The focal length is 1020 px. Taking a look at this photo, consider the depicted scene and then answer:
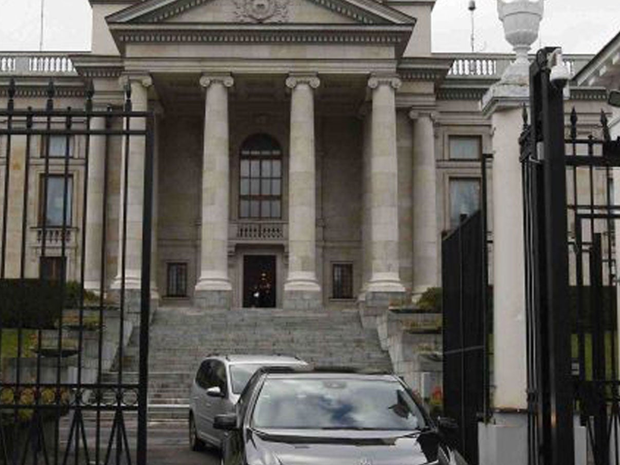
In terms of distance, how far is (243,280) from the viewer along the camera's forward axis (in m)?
46.3

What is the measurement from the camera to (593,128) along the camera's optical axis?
130 ft

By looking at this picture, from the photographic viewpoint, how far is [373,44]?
41.4m

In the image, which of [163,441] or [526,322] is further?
[163,441]

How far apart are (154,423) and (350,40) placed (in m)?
22.7

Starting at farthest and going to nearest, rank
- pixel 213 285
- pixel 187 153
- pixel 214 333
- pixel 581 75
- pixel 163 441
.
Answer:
1. pixel 187 153
2. pixel 213 285
3. pixel 214 333
4. pixel 163 441
5. pixel 581 75

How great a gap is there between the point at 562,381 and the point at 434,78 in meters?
36.5

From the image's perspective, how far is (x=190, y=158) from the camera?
46.9 m

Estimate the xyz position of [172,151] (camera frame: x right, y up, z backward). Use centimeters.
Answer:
(-629, 369, -4677)

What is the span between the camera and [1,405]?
9759mm

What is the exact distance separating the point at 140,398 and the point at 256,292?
120 feet

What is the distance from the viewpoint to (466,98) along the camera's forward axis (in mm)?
47760

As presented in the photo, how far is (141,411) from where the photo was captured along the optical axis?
31.8 feet

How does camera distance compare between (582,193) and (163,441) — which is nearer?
(163,441)

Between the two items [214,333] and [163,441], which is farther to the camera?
[214,333]

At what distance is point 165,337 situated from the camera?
3279 centimetres

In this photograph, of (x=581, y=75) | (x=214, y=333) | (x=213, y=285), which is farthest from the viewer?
(x=213, y=285)

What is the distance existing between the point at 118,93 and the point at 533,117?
34.9 m

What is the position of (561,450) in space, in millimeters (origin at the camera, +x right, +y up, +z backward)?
(2471, -2134, -10076)

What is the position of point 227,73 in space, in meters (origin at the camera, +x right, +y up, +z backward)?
(-3.33, 6.43, -41.29)

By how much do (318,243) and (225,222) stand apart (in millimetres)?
7109

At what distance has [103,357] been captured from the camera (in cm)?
2810

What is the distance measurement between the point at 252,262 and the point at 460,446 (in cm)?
3340
